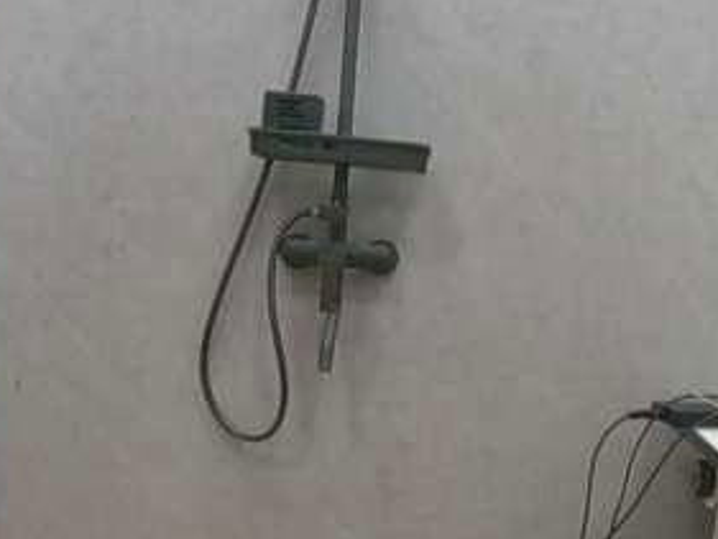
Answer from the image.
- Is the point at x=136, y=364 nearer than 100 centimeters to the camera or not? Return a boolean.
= false
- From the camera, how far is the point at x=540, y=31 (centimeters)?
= 170.1
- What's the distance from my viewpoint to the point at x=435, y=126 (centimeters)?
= 172.3
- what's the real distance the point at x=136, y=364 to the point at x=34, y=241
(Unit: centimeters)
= 25.9
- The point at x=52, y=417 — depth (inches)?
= 70.7
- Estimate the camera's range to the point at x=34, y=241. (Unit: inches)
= 70.3
